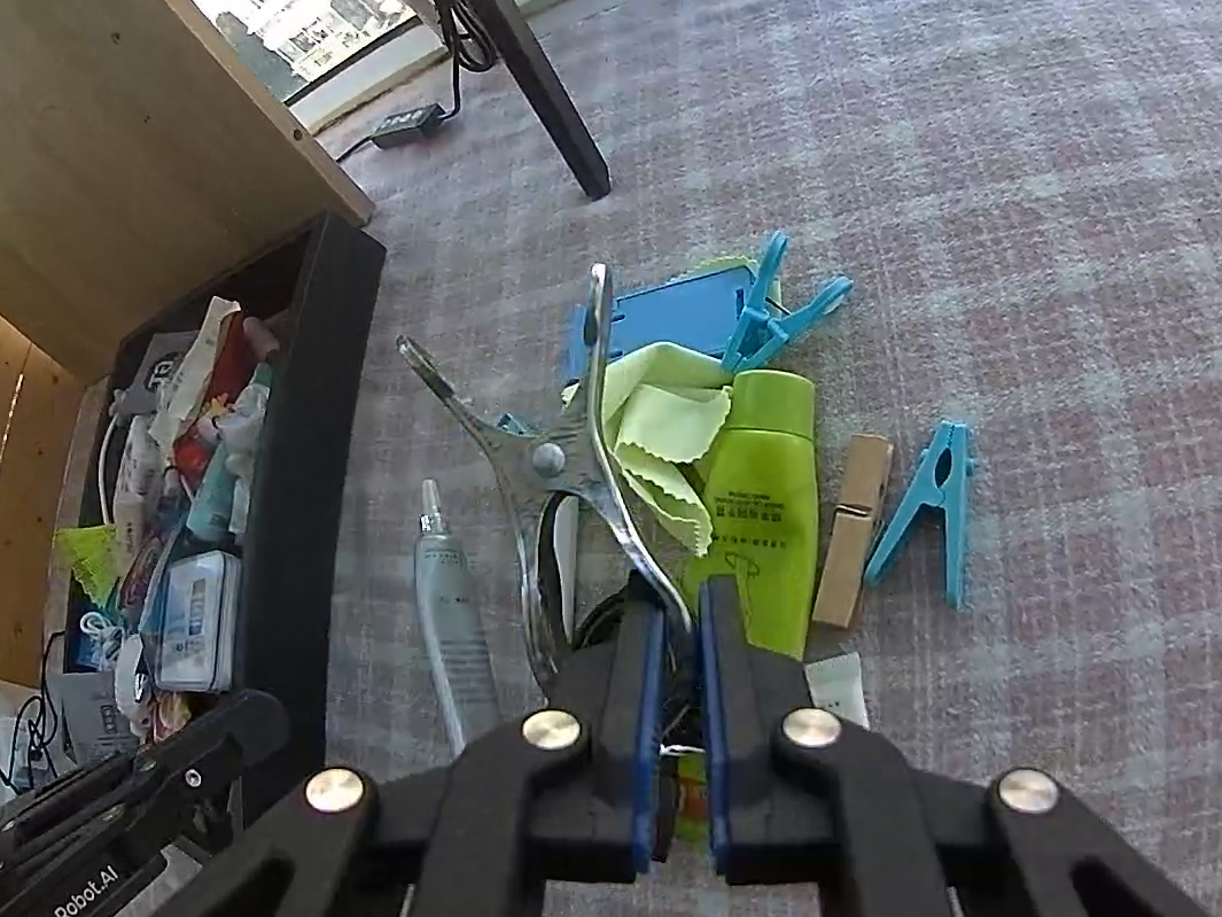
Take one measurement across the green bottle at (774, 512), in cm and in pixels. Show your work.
Real size ≈ 3.5 cm
Edge pixels: (706, 502), (818, 519)
Size in pixels = √((818 - 706)² + (519 - 502)²) = 113 px
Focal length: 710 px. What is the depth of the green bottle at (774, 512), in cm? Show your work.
Depth = focal length × real size / size in pixels = 710 × 3.5 / 113 = 22.0 cm
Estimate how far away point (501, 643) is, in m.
0.255
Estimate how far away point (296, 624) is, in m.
0.283
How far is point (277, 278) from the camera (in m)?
0.378
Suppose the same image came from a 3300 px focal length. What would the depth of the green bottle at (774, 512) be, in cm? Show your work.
Depth = focal length × real size / size in pixels = 3300 × 3.5 / 113 = 102.2 cm
